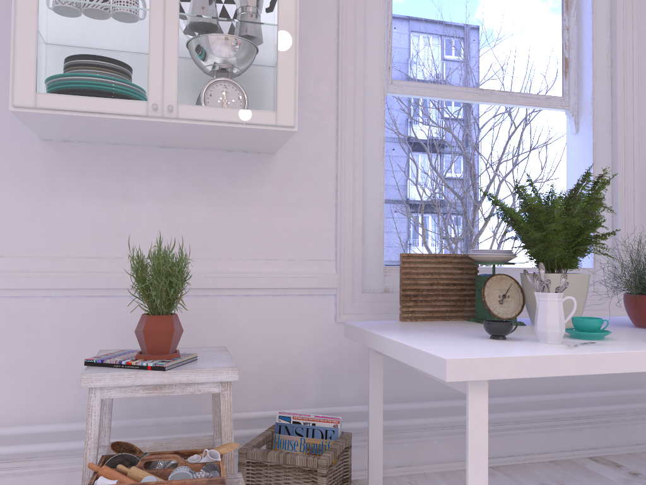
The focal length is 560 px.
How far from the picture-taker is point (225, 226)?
209 cm

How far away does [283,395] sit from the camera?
6.98 ft

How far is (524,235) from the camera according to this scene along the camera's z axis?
177 cm

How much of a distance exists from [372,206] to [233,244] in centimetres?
59

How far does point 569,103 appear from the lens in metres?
2.66

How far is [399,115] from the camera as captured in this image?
5.91 m

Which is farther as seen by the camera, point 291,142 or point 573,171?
point 573,171

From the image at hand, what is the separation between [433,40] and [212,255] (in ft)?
4.52

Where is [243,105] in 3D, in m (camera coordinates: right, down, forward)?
(-0.24, -0.42, 1.72)

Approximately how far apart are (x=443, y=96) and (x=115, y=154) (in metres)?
1.41

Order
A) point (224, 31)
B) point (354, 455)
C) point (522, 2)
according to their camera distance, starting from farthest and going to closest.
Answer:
point (522, 2) > point (354, 455) > point (224, 31)

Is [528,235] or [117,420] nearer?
[528,235]

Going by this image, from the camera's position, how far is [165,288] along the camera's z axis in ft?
5.01

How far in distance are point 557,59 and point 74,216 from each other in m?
2.25

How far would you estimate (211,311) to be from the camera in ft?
6.77

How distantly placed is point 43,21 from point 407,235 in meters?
4.66

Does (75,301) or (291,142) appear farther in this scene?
(291,142)

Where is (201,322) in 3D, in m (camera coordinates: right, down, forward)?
(-0.45, 0.29, 2.05)

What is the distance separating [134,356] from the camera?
1568mm

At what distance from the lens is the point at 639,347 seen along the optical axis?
1.38m

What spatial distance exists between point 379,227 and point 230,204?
613 mm

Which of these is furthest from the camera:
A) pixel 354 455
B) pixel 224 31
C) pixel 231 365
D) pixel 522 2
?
pixel 522 2

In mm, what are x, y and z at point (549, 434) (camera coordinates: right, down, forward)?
(978, 828, 2413)
